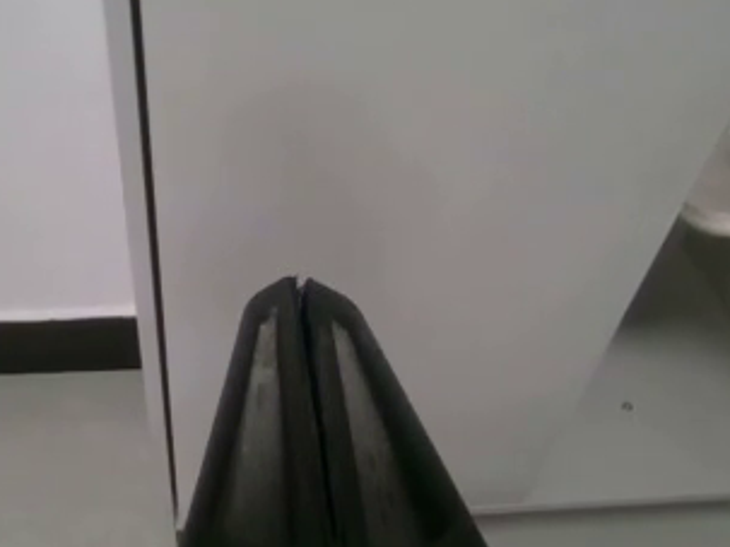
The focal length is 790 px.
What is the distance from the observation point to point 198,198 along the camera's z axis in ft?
1.05

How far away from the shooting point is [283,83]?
11.61 inches

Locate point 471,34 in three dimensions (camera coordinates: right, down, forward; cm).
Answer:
(3.6, -8.6, 30.1)

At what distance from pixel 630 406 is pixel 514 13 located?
421mm

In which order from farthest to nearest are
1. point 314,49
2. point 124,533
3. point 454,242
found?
point 124,533 → point 454,242 → point 314,49

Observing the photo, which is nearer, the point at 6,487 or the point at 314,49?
the point at 314,49

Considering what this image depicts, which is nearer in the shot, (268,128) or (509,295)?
(268,128)

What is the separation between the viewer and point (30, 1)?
50.4cm

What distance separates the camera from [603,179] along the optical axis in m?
0.36

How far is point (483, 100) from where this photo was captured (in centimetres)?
32.1

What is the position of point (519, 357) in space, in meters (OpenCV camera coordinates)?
(0.080, 0.046, 0.436)

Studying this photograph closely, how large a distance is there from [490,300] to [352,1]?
0.17 meters

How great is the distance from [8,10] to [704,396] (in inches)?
23.37

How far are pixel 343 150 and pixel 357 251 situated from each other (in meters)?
0.06

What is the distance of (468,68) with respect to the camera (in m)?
0.31

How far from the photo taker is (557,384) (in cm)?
45.8

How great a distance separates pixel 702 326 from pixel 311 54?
529 mm

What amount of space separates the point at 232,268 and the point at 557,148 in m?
0.15

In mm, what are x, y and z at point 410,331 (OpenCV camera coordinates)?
(21, 29, 403)

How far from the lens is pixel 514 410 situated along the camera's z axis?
46.9cm

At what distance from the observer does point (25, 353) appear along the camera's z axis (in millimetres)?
682

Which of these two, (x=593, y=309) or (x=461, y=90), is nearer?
(x=461, y=90)

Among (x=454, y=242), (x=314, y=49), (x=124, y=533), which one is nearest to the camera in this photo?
(x=314, y=49)
